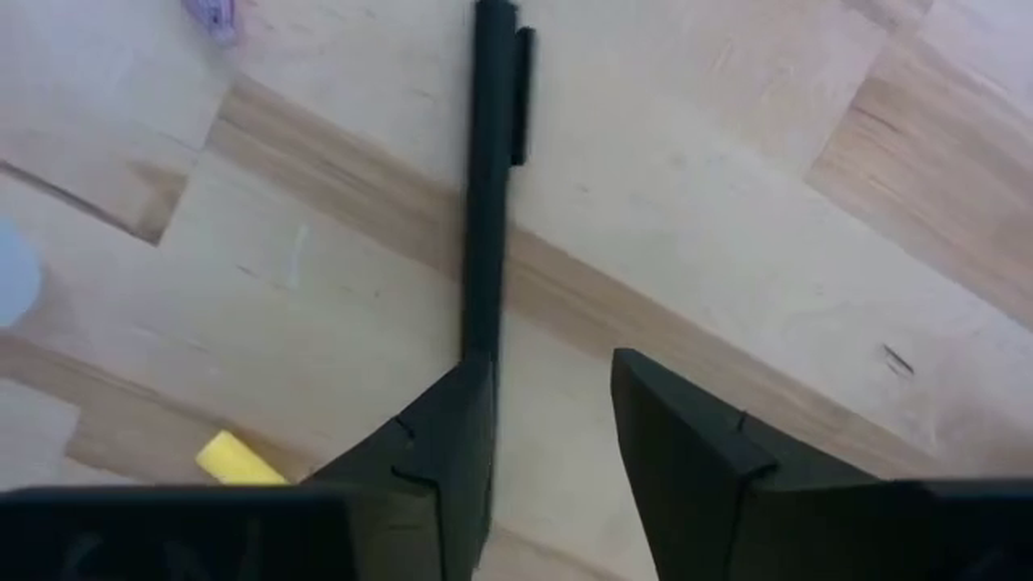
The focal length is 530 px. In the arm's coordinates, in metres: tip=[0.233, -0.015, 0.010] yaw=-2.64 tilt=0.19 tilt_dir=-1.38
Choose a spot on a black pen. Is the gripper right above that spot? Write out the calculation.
Black pen: pixel (480, 330)
Spot straight below the gripper: (549, 346)
Offset right in the image ≈ -0.018 m
Offset up in the image ≈ 0.005 m
Image right, in the arm's axes = (cos(yaw), sin(yaw)) = (cos(-2.64), sin(-2.64)) = (-0.877, -0.481)
Image up, in the arm's axes = (-sin(yaw), cos(yaw)) = (0.481, -0.877)
Move = offset right × image right + offset up × image up = -0.018 × (-0.877, -0.481) + 0.005 × (0.481, -0.877) = (0.018, 0.004) m
Goal = tip + move = (0.233, -0.015) + (0.018, 0.004) = (0.251, -0.011) m
Distance to move = √(0.018² + 0.004²) = 0.018 m
Lined up (within 0.02 m)? 0.018 < 0.02, so yes
